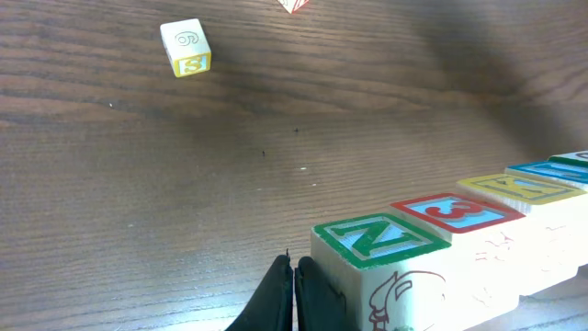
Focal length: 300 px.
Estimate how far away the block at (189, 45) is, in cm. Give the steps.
Physical span ≈ 3.1 cm
Opposite edges: (167, 53), (205, 40)
Apparent span = √((205 - 167)² + (53 - 40)²) = 40 px
Depth = focal length · physical span / apparent span = 300 · 3.1 / 40 = 23.2 cm
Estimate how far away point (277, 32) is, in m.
0.290
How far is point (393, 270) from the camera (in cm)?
6.9
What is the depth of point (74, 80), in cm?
22.7
